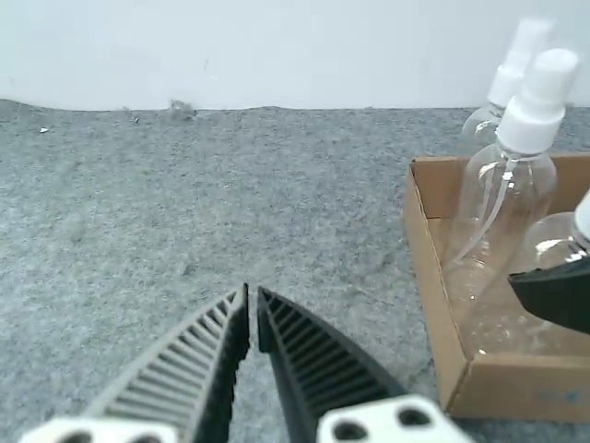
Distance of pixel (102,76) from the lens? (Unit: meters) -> Around 0.423 meters.
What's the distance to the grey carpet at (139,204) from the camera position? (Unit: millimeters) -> Maybe 295 millimeters.
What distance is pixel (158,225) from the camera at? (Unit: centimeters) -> The camera is 27.9 centimeters from pixel (158,225).
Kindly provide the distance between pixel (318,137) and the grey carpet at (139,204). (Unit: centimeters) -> Around 14.3 centimeters.
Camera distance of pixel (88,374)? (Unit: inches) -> I'd estimate 8.4 inches.
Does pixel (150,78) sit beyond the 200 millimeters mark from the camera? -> yes
